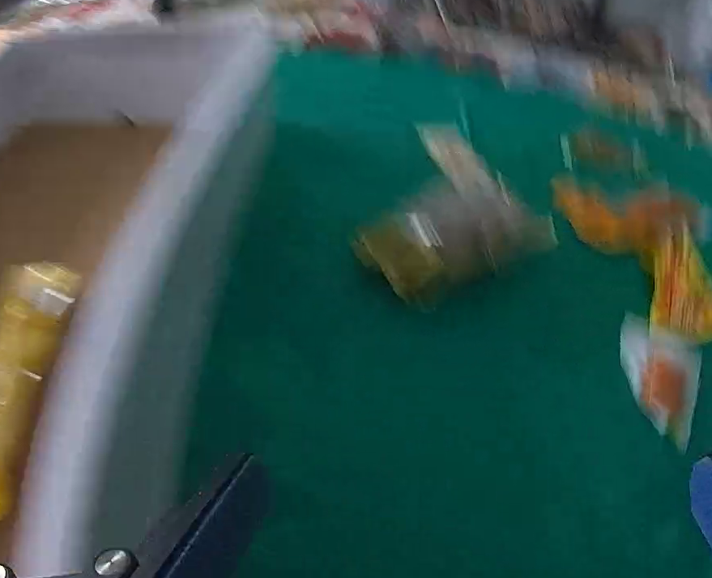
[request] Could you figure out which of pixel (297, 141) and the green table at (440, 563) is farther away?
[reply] pixel (297, 141)
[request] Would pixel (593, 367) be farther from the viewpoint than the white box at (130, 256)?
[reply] yes
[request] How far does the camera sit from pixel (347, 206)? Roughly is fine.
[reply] 15 inches
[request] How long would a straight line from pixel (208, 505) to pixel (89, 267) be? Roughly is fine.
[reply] 11 inches
